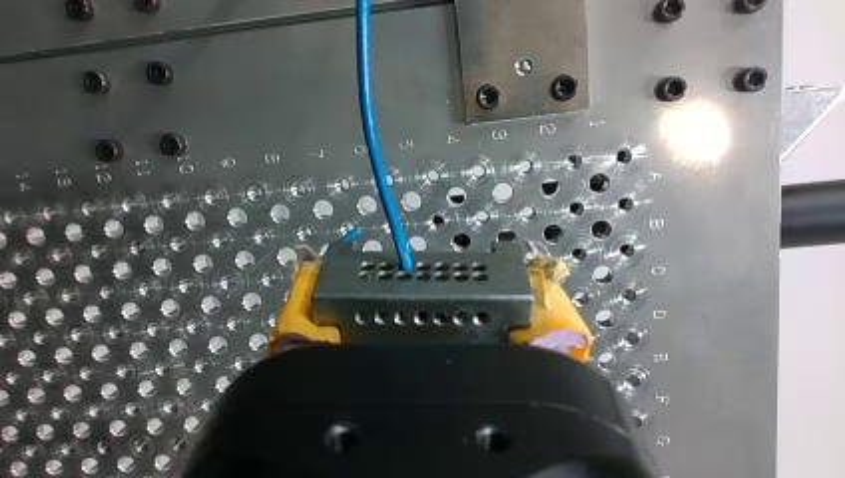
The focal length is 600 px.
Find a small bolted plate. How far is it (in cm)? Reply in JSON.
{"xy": [523, 36], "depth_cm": 25.9}
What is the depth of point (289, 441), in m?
0.073
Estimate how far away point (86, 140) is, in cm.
27.7
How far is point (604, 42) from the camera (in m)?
0.260
